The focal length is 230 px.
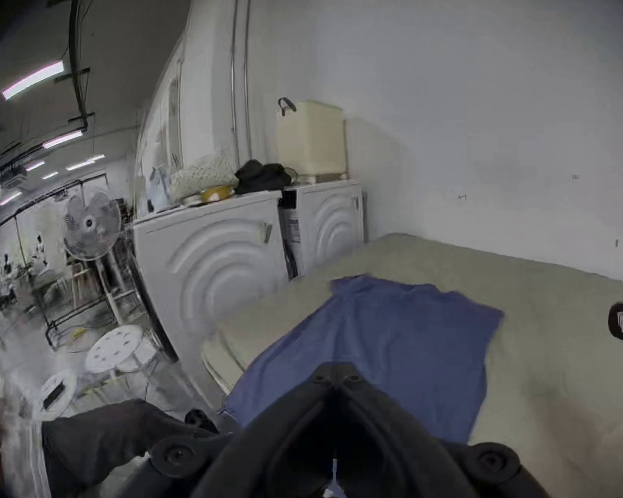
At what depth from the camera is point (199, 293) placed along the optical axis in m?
0.704

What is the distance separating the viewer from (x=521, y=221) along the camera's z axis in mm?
831

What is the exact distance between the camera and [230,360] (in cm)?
51.8

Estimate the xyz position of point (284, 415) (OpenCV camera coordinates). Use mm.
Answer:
(-11, 57, 64)

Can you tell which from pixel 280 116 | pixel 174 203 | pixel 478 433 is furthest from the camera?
pixel 280 116

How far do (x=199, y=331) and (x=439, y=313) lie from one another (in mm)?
770

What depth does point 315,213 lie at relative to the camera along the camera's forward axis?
41.92 inches

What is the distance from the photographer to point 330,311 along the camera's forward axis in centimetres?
63.8

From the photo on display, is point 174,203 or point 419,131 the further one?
point 419,131

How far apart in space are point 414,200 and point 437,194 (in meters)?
0.149

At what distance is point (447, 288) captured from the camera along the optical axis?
2.134 feet

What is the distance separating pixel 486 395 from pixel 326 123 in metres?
1.440

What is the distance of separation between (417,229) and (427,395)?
3.740 feet

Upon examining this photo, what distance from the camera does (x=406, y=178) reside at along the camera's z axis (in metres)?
1.252

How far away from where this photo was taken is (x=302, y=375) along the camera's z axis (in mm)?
425

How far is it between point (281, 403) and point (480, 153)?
1340 mm

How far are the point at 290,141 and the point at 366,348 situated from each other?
1172 mm

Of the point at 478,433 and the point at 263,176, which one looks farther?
the point at 263,176

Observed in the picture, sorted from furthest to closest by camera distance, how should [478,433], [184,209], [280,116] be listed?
[280,116] > [184,209] > [478,433]

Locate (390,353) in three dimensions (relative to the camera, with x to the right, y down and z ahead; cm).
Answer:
(16.9, 22.8, 44.0)

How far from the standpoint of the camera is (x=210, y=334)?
73.2 cm

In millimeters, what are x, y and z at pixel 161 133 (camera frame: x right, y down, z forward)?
(-1817, -1405, 2164)

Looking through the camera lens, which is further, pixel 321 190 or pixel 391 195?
pixel 391 195
